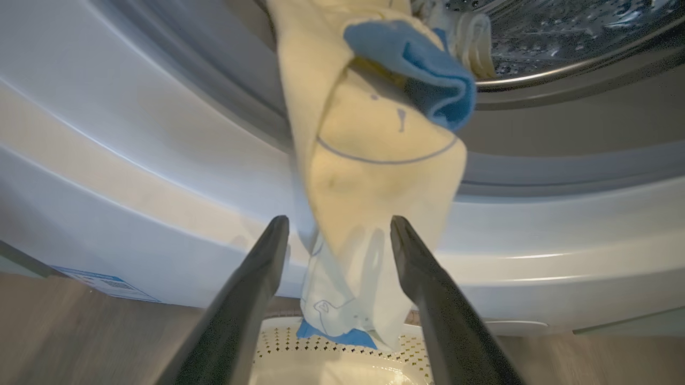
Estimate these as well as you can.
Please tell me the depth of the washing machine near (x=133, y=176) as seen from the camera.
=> The depth is 5.1 inches.
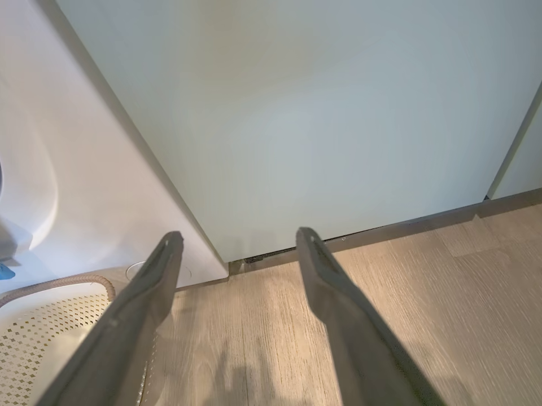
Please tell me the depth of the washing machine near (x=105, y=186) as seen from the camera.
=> The depth is 11.9 inches.
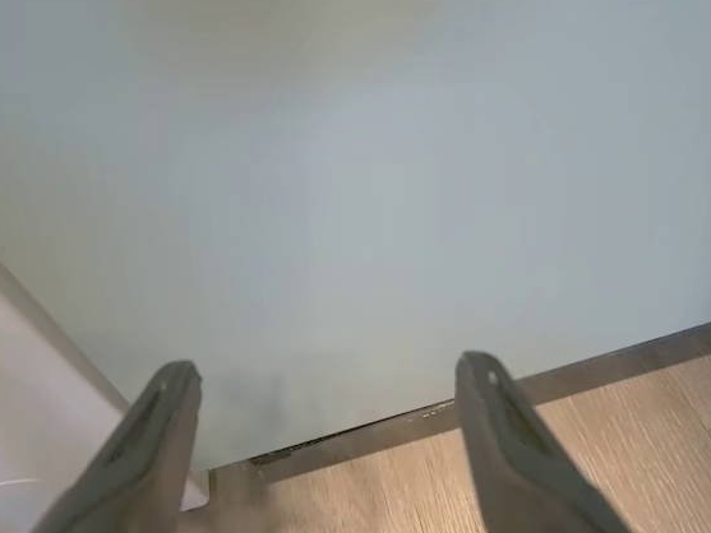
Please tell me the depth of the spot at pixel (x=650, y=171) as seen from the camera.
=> The depth is 12.7 inches.
